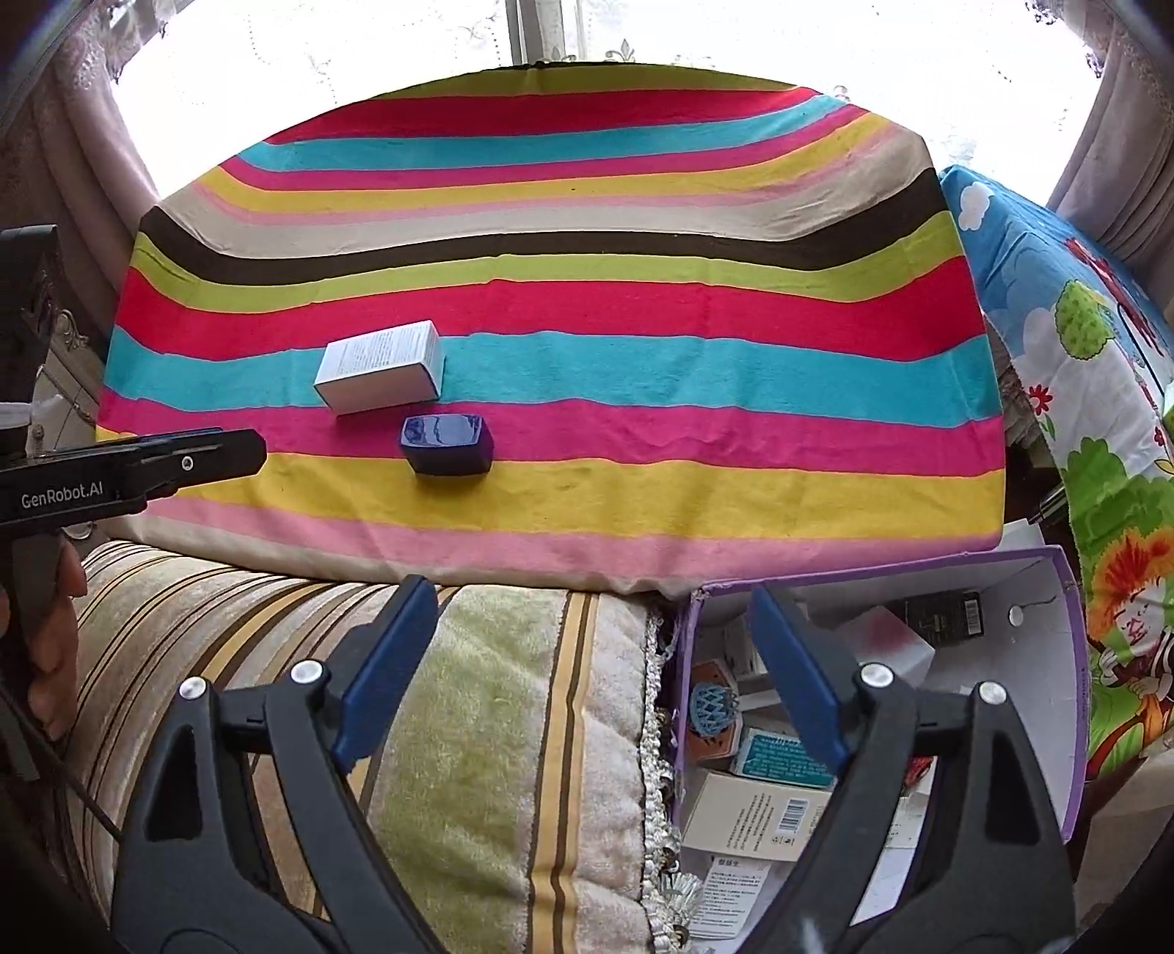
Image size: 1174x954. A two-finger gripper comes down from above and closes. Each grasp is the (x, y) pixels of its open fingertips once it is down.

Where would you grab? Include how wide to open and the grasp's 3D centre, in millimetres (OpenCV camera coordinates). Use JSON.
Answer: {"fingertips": [[453, 406], [459, 506]], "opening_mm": 72, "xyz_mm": [-82, -2, 257]}

